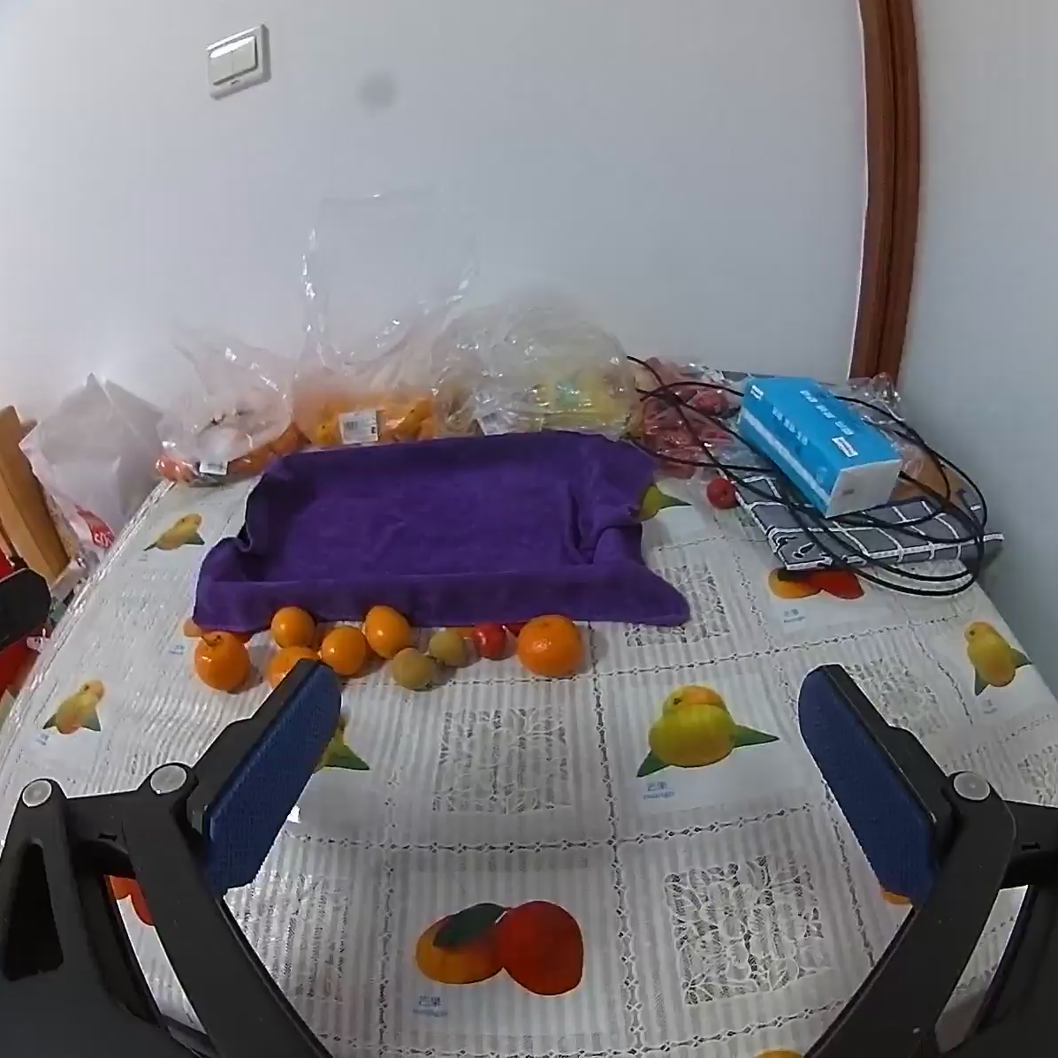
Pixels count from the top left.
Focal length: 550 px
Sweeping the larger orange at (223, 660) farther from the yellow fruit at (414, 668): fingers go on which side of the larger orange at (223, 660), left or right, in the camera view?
right
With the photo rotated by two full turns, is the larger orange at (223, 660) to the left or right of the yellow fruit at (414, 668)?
left
